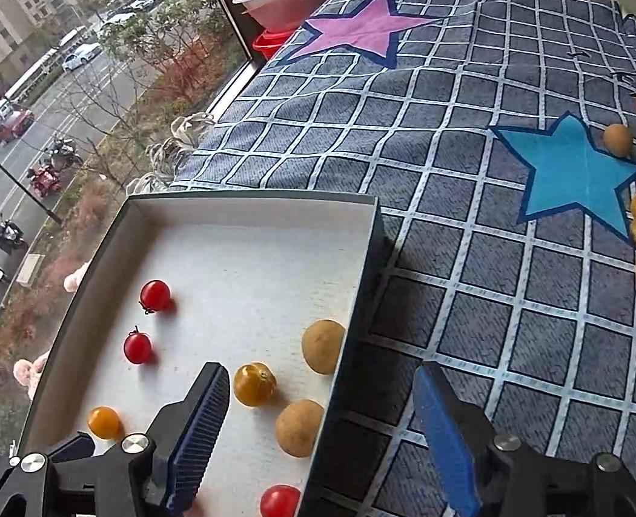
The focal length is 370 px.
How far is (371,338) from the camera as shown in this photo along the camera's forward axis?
197mm

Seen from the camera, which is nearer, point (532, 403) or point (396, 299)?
point (532, 403)

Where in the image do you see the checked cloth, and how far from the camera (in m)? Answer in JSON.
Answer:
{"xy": [450, 117], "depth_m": 0.274}

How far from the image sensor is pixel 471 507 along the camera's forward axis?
0.062m

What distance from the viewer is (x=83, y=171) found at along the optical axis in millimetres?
1057

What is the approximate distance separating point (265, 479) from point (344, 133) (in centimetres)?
25.8

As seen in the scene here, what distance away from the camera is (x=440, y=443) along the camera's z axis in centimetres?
8.7

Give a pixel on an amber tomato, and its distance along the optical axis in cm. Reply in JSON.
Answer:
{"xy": [255, 383], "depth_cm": 18.0}

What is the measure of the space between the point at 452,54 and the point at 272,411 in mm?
366

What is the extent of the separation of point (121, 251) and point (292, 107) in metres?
0.199

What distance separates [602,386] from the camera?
0.143 m

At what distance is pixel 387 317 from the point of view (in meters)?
0.201

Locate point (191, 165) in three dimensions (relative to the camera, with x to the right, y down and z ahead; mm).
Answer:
(-121, -90, 336)

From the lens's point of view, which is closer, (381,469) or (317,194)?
(381,469)

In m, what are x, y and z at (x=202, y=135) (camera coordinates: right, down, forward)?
(-0.303, -0.324, 0.908)

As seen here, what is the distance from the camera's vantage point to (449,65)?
1.014 feet

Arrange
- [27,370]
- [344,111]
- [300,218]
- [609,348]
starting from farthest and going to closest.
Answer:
[27,370] → [344,111] → [300,218] → [609,348]

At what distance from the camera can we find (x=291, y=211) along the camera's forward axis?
0.780 ft

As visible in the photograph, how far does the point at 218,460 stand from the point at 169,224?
0.188 meters
